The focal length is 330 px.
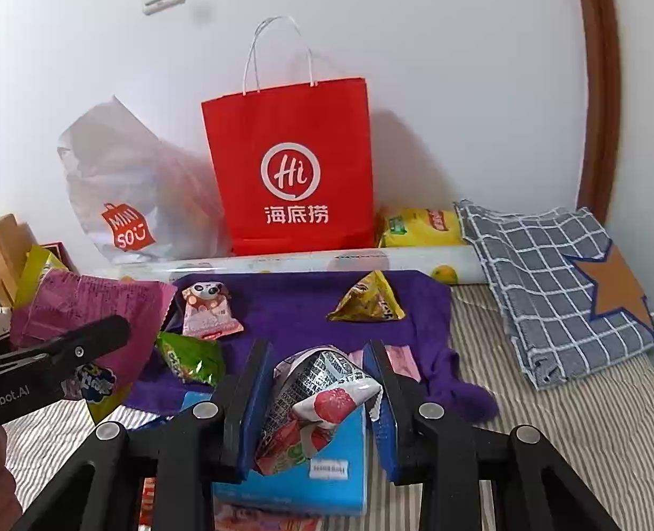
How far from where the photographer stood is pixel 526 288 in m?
0.35

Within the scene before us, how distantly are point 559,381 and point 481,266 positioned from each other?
0.664ft

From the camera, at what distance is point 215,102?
38.5 cm

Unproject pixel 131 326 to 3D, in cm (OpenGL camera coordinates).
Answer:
(-11.3, -3.5, -16.4)

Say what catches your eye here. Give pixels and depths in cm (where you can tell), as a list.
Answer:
- purple cloth [301,307]: 42.1 cm
- striped bed [552,435]
- small wrapper [312,398]: 8.7 cm
- red bag [290,169]: 43.1 cm

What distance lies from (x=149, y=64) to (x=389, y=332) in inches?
23.76

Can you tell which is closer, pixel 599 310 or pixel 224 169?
pixel 599 310

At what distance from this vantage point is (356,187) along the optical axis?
17.04 inches

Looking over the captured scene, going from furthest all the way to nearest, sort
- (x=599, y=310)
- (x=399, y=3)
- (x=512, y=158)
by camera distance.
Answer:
(x=512, y=158)
(x=399, y=3)
(x=599, y=310)

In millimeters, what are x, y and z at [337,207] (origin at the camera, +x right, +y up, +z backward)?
(14, 81, -452)

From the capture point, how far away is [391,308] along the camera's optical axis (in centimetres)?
39.4

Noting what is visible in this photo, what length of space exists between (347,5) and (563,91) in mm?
417

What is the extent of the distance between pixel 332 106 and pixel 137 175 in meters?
0.29

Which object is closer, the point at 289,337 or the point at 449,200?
the point at 289,337

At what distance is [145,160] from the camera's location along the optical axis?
0.41 meters

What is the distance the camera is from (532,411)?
0.26 metres

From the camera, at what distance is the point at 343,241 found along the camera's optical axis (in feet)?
1.57

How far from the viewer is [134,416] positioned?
0.931 feet
